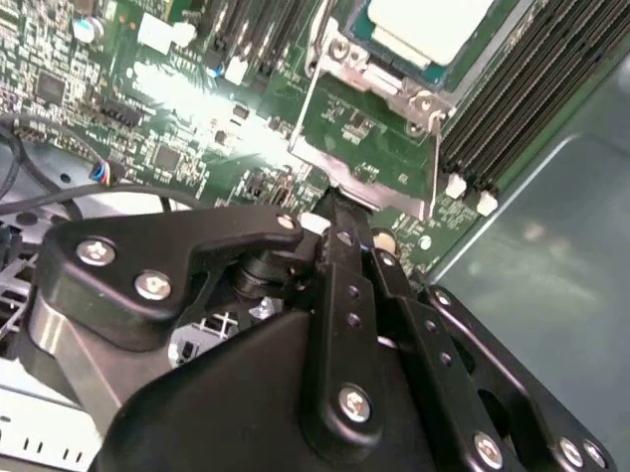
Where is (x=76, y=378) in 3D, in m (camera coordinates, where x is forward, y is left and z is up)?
(0.067, 0.041, -0.024)

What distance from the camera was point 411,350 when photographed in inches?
3.42

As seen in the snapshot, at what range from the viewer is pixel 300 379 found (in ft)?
0.23

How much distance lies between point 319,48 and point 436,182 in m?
0.09

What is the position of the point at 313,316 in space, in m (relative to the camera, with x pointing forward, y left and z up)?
(0.087, 0.000, -0.018)

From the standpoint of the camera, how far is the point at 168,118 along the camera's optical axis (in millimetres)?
188

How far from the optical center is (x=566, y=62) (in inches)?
6.84

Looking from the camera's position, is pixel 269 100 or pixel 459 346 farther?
pixel 269 100

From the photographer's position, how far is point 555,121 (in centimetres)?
19.0

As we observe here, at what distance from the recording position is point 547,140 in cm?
19.5

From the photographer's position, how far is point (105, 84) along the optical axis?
17.9cm

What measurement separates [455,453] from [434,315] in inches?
1.60

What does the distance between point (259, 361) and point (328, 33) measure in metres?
0.14

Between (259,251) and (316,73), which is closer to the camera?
(259,251)

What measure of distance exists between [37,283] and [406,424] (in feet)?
0.23

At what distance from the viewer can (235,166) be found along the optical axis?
0.663ft

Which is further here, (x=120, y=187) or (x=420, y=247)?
(x=420, y=247)

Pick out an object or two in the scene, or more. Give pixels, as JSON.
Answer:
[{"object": "square window", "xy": [389, 86]}]
